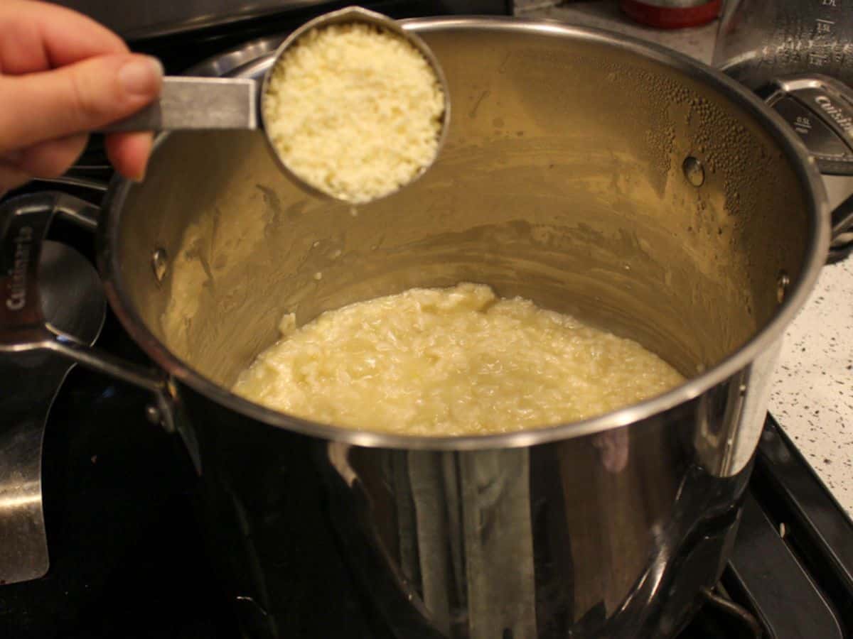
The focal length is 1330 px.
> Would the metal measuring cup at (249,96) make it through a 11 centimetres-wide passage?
yes
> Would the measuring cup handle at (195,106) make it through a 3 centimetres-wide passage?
yes
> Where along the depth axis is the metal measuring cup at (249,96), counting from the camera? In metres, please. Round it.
0.45 metres
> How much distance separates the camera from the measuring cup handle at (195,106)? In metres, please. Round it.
0.45 metres
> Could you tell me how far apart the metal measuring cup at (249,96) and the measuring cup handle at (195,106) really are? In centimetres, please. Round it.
2 centimetres
